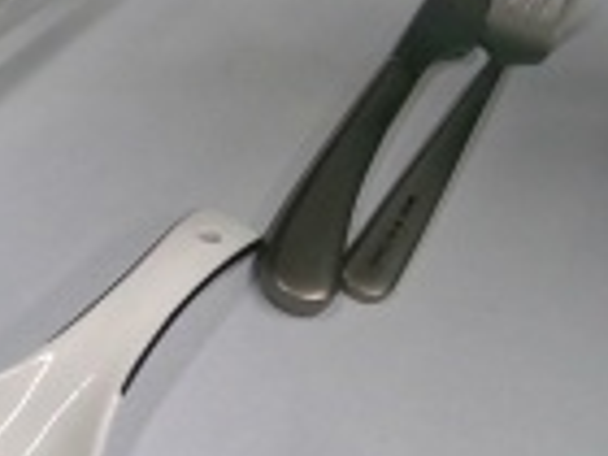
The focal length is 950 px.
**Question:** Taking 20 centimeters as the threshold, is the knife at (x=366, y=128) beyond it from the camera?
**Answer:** yep

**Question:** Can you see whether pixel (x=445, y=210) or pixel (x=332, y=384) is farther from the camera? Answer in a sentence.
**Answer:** In this photo, of pixel (x=445, y=210) and pixel (x=332, y=384), the more distant one is pixel (x=445, y=210).

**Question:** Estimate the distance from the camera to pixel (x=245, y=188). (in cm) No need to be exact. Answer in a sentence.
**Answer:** From where the picture was taken, pixel (x=245, y=188) is about 25 centimeters away.

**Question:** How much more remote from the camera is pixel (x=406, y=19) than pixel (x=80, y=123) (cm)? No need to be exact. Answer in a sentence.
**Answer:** The additional distance from the camera to pixel (x=406, y=19), beyond pixel (x=80, y=123), is 8 centimeters.

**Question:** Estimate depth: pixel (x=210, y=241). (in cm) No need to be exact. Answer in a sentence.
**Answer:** The distance between the camera and pixel (x=210, y=241) comes out to 22 centimeters.

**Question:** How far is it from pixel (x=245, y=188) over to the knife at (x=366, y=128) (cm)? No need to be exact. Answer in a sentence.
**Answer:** The distance separating pixel (x=245, y=188) and the knife at (x=366, y=128) is roughly 5 centimeters.

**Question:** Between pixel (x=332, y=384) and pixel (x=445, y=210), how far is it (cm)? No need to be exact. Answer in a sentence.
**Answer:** Measured point to point, pixel (x=445, y=210) and pixel (x=332, y=384) are 7 centimeters apart.

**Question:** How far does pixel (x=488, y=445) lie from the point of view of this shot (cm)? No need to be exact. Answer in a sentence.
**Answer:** The distance from the camera to pixel (x=488, y=445) is 21 centimeters.

